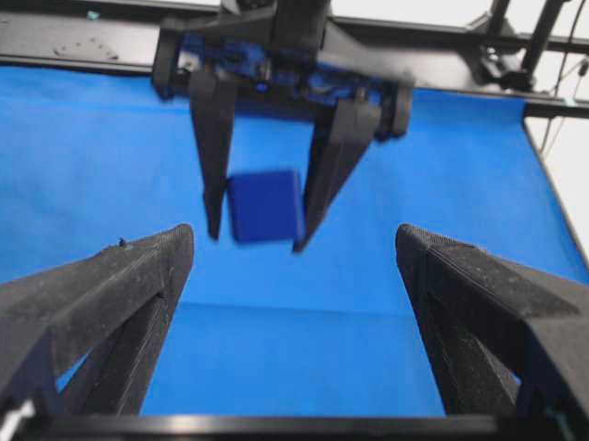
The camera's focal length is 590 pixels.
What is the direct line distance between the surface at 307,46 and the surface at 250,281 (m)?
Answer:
0.285
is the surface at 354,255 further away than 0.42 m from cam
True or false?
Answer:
True
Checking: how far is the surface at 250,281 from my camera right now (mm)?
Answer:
512
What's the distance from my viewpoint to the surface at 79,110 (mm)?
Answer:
647
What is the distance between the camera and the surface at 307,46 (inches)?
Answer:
10.3
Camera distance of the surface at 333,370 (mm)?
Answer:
461
